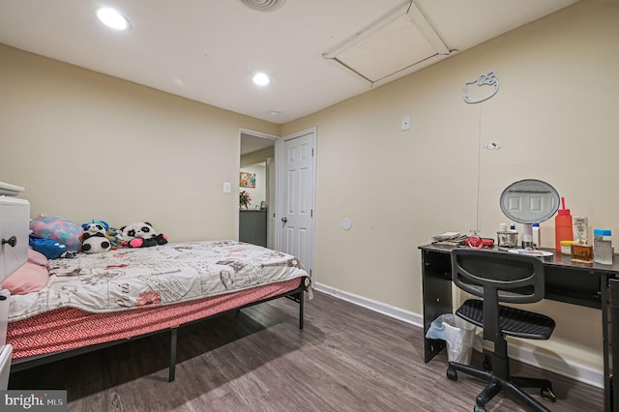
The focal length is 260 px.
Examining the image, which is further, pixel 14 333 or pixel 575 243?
pixel 575 243

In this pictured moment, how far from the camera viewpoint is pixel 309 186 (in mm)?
3527

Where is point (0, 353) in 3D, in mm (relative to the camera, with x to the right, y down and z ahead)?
(-911, 435, 757)

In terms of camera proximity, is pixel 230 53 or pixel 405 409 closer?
pixel 405 409

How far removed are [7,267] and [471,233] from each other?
2567mm

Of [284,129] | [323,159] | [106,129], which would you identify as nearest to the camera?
[106,129]

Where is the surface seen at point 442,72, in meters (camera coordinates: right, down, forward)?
(1.18, -1.19, 2.28)

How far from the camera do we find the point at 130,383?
1.56 m

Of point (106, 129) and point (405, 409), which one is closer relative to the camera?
point (405, 409)

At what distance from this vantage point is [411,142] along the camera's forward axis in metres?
2.50

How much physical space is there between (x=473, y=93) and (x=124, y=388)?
3207mm

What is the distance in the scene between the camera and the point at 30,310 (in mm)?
1183

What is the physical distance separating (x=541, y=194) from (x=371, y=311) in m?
1.80

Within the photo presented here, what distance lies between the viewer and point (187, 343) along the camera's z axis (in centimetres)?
205

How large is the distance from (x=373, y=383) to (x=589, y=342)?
1.38 meters

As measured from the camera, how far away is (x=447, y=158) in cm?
225

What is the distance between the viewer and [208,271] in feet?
5.90

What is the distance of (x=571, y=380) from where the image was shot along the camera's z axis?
1.64 meters

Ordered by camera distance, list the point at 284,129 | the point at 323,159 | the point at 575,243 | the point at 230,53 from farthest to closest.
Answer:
the point at 284,129
the point at 323,159
the point at 230,53
the point at 575,243

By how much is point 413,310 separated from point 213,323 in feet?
6.25

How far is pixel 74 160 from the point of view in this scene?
2408 millimetres

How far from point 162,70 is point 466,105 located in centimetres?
277

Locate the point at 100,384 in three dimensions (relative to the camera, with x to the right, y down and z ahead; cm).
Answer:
(-126, 107, 155)
